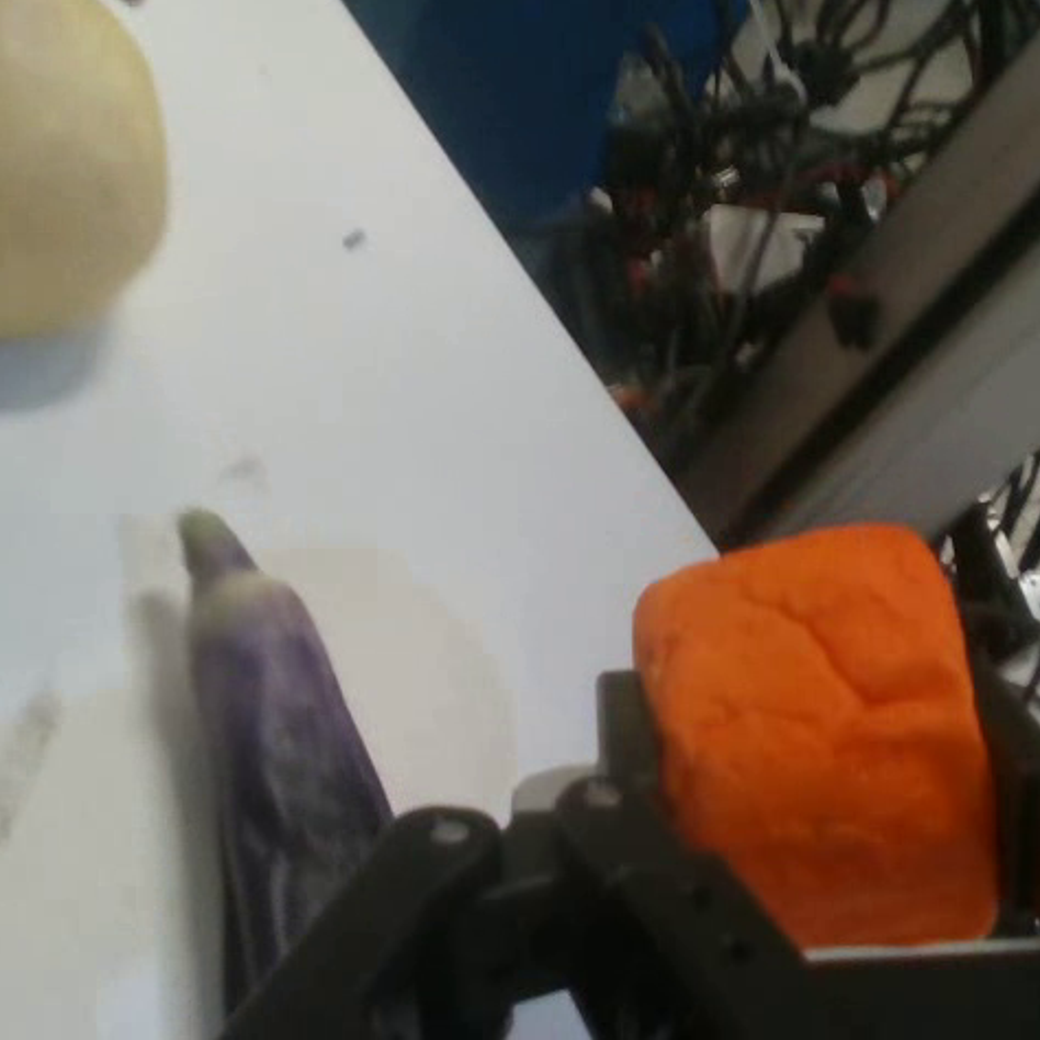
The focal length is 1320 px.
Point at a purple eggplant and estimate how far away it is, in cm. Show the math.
Position in the image: (301, 797)
Opposite edges: (212, 758), (360, 740)
Size in pixels = sqrt((360 - 212)^2 + (758 - 740)^2) = 149 px
True size ≈ 2.8 cm
Distance from the camera = focal length * true size / size in pixels = 1320 * 2.8 / 149 = 24.8 cm
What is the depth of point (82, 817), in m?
0.27
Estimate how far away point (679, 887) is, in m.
0.11
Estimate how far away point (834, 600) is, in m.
0.17
